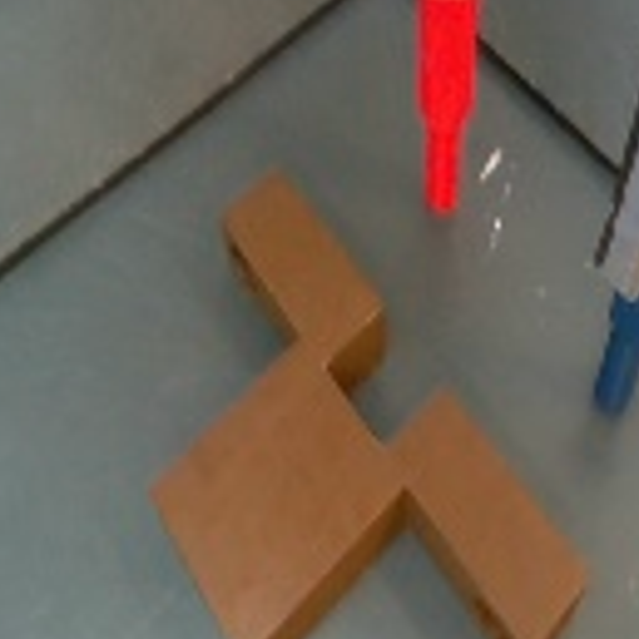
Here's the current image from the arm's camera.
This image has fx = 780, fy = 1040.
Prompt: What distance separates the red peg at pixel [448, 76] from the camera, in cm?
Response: Approximately 30.1 cm

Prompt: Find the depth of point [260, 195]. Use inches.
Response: Approximately 13.1 in

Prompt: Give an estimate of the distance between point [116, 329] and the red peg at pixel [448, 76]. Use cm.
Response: Approximately 16.4 cm

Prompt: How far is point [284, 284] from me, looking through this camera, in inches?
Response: Approximately 12.4 in

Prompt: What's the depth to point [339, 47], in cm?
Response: Approximately 40.8 cm

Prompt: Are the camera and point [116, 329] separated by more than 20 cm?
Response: Yes

